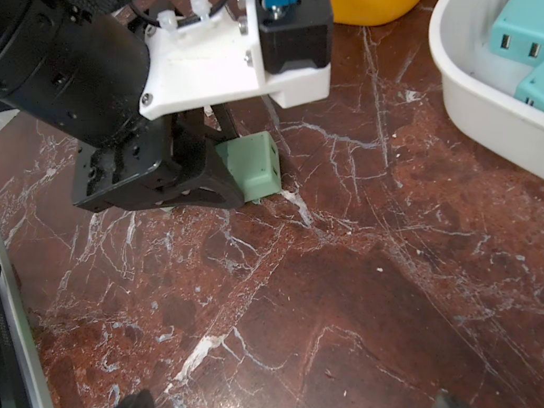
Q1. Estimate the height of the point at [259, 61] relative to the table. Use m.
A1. Its height is 0.118 meters.

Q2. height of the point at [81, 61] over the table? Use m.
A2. Its height is 0.150 meters.

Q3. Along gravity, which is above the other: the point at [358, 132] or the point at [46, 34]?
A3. The point at [46, 34] is higher.

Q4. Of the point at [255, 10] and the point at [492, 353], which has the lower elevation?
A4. The point at [492, 353] is lower.

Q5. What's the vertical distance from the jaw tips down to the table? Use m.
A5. I'd estimate 0.124 meters.

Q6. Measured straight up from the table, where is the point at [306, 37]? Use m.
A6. It's 0.118 meters up.

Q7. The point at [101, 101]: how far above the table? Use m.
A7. It's 0.134 meters up.

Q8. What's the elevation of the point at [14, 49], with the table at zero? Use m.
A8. It's 0.168 meters up.

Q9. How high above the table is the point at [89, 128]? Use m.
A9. Its height is 0.127 meters.

